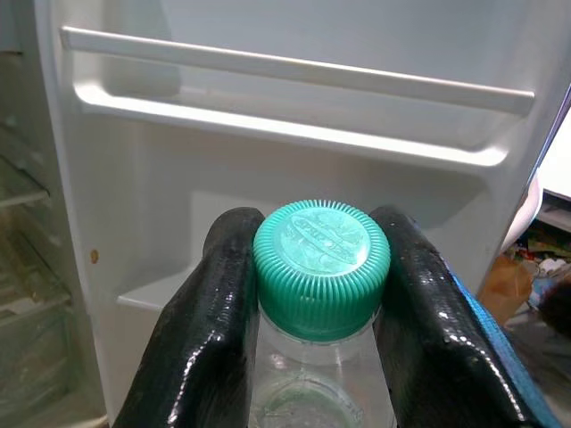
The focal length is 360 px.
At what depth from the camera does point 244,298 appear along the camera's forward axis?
0.066 metres

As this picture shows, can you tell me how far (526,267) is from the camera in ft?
3.899

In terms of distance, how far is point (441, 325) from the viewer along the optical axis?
0.193 ft

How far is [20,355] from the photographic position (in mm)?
586

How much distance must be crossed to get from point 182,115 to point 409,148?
181 mm

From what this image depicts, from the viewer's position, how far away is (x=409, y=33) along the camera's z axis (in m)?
0.286

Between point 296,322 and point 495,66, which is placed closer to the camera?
point 296,322

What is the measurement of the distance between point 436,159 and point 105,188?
0.988 feet

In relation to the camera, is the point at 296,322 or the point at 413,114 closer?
the point at 296,322

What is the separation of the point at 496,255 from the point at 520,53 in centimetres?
14.9

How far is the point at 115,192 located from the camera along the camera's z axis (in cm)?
36.2

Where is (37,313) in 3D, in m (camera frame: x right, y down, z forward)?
(-0.393, 0.168, 0.567)

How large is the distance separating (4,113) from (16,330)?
33.2 centimetres

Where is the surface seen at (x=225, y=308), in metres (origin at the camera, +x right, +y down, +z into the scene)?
(-0.010, 0.017, 0.061)

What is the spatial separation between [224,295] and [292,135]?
231mm

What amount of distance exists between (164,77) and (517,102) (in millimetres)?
287

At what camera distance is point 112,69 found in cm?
30.3

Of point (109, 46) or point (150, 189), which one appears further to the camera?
point (150, 189)

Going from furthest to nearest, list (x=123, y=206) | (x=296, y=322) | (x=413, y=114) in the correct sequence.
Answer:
(x=123, y=206) → (x=413, y=114) → (x=296, y=322)

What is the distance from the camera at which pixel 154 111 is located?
0.948ft

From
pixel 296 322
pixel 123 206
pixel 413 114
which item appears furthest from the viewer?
pixel 123 206

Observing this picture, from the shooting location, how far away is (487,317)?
0.061m

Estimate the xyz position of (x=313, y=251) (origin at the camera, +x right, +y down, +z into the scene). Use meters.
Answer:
(0.006, 0.009, 0.077)
